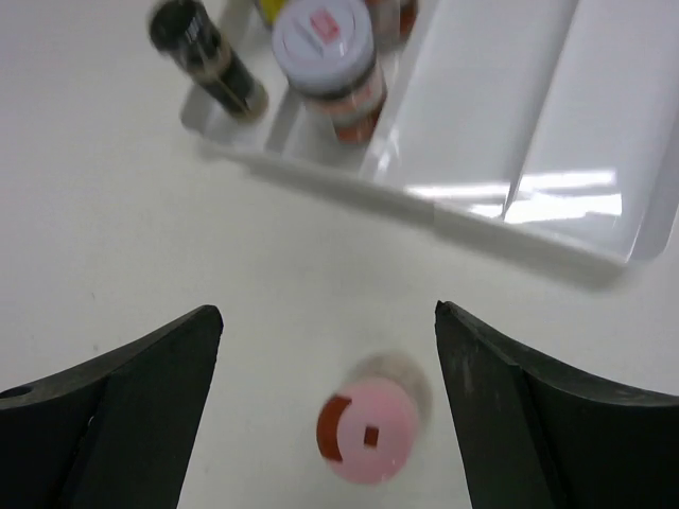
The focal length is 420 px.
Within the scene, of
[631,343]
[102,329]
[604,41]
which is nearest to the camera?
[631,343]

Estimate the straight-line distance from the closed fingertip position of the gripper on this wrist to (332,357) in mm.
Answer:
176

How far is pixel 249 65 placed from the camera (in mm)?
372

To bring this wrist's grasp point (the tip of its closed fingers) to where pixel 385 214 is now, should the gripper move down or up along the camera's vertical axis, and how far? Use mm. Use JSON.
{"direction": "up", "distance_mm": 52}

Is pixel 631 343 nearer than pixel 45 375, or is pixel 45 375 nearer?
pixel 631 343

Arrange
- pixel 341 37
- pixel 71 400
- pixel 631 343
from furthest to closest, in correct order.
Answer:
1. pixel 631 343
2. pixel 341 37
3. pixel 71 400

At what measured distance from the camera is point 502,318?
11.62 inches

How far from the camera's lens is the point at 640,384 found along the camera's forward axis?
10.62 inches

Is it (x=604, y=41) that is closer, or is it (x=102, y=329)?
(x=604, y=41)

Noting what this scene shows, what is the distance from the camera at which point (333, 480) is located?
0.987 feet

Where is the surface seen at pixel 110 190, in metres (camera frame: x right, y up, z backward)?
(-0.213, 0.062, -0.385)

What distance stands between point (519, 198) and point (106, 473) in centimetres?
29.3

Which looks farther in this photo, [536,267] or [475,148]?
[475,148]

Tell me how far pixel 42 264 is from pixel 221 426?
23.2 cm

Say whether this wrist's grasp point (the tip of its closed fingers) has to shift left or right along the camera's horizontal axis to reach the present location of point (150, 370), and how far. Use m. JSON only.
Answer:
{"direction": "left", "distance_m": 0.039}

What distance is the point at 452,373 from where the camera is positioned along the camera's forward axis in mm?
125

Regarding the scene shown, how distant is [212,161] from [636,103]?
0.33 meters

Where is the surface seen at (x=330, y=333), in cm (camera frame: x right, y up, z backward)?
(-0.8, -5.8, -31.9)

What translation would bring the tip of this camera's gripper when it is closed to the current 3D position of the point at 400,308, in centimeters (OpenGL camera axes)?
(4.9, -1.8, -16.2)

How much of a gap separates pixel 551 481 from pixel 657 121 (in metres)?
0.32

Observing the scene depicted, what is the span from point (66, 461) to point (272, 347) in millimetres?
263

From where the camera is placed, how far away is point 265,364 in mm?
326

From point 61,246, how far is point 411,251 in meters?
0.32

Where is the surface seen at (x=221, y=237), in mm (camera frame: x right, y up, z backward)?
(-101, 17, -353)

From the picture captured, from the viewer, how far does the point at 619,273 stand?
0.28 meters

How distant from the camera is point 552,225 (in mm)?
294

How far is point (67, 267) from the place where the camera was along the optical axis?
0.38m
